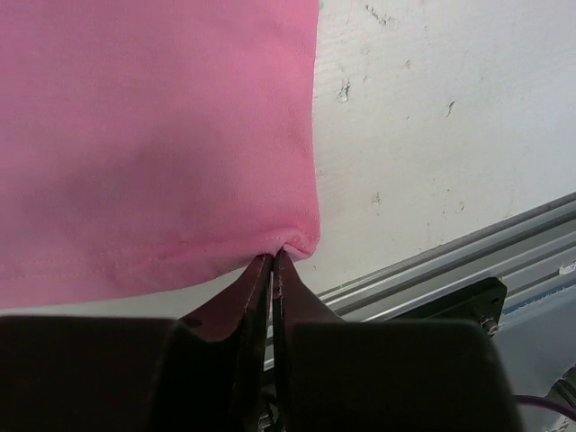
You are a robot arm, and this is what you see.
Along the camera's viewing axis, the surface at (538, 164) is 18.8 cm out.
The surface at (40, 14) has a depth from the camera of 9.3 cm.
Comparing how far the surface at (62, 244) and the surface at (427, 217) are from the camera, the nearer is the surface at (62, 244).
The camera is separated from the surface at (97, 207) by 12.6 cm.
Depth-wise, of the surface at (417, 274) and the surface at (283, 121), the nearer is the surface at (283, 121).
The estimated distance from the surface at (40, 14) to the surface at (283, 121) is 7.6 cm.
